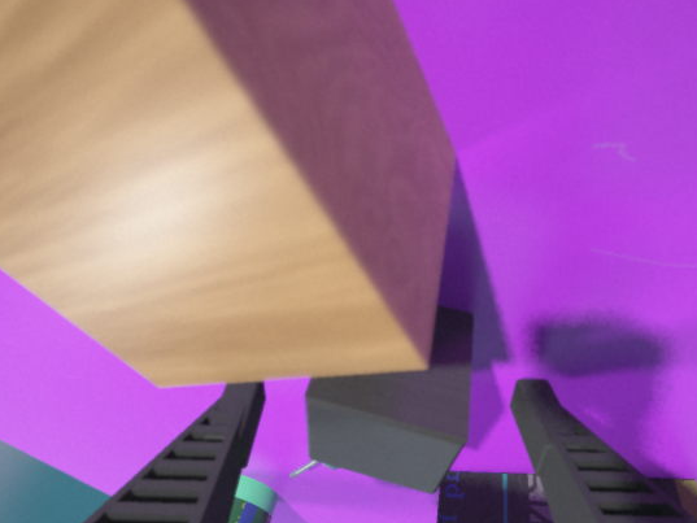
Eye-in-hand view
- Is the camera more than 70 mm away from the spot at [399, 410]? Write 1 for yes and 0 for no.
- 1
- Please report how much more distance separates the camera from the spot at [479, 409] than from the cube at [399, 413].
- 64 mm
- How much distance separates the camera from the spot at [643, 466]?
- 165 mm
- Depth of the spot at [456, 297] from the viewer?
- 125 mm
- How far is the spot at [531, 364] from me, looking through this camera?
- 138 mm
